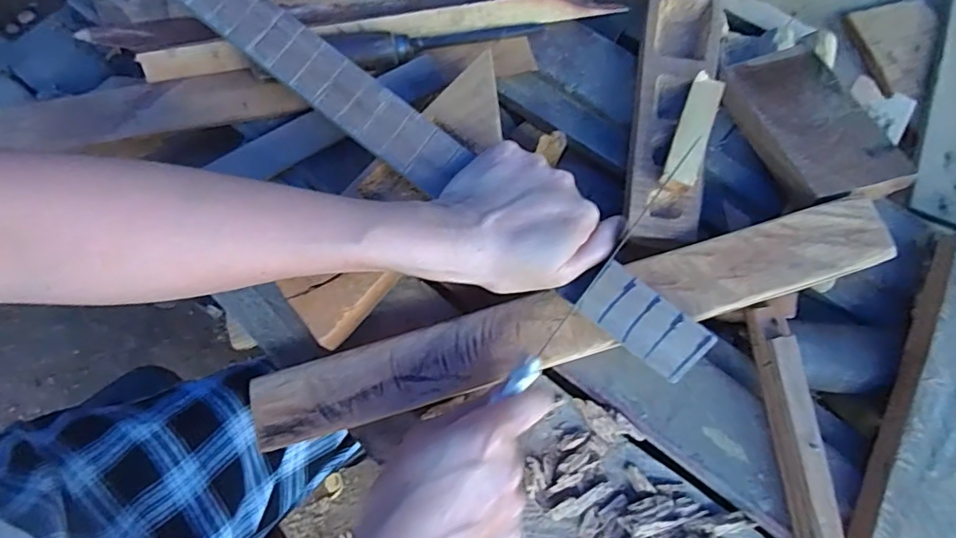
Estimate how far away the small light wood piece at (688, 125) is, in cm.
40.6
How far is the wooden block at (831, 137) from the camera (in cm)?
41.5
